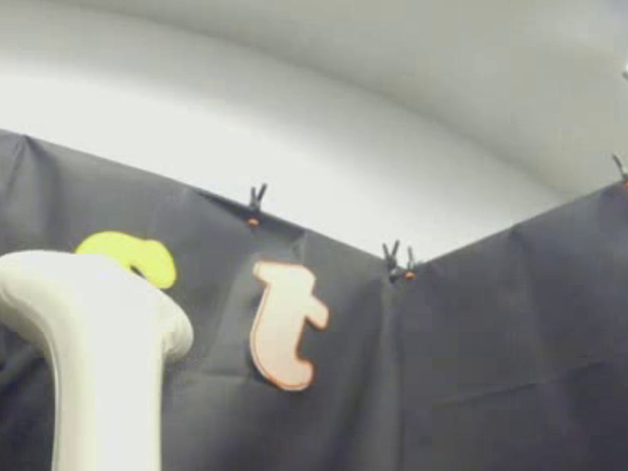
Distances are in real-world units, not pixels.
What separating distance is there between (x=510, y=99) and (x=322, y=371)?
1.452 meters

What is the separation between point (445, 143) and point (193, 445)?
1.613m

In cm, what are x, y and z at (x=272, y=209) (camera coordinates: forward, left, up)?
(117.7, 8.9, 6.5)

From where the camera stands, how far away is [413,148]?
179.4 cm

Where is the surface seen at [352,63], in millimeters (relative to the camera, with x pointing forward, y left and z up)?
(1811, -182, 692)

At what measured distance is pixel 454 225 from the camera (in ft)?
5.316

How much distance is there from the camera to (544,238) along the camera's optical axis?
98.8 centimetres

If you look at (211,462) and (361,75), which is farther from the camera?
(361,75)

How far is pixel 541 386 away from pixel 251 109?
1.058 meters

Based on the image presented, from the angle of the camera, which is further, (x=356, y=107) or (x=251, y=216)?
(x=356, y=107)

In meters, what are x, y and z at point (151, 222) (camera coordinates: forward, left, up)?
(0.922, 0.288, 0.030)

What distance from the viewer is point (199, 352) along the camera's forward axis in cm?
82.8

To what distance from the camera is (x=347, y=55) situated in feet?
5.840

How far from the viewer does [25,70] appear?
3.852ft

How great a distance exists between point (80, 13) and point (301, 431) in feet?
4.986

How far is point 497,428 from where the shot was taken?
865 mm

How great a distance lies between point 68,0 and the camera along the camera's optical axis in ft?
5.011

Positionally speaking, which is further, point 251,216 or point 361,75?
point 361,75

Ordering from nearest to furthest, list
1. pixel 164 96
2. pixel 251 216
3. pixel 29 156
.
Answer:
pixel 29 156 → pixel 251 216 → pixel 164 96

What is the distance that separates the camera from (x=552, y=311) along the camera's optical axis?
0.903m

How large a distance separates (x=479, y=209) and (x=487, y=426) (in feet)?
3.468

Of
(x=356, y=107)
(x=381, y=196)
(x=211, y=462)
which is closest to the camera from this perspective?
(x=211, y=462)

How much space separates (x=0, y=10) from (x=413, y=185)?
140.3 centimetres
